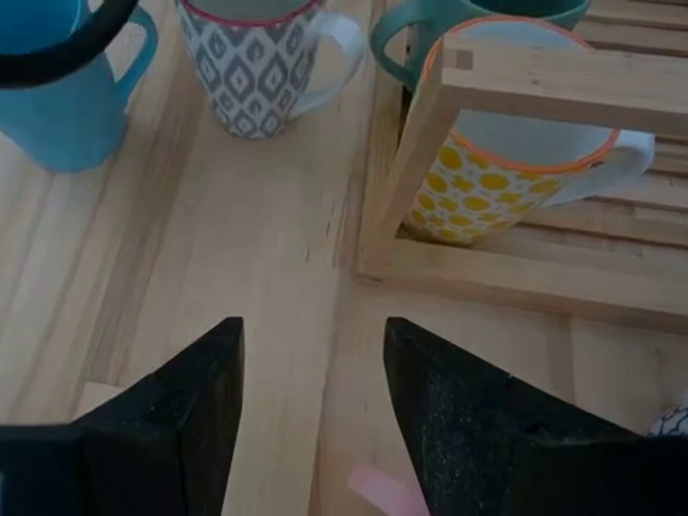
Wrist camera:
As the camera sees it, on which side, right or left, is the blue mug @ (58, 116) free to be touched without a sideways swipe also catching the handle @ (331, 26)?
Left.

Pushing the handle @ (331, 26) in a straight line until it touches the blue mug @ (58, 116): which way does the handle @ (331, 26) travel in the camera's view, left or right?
Left.

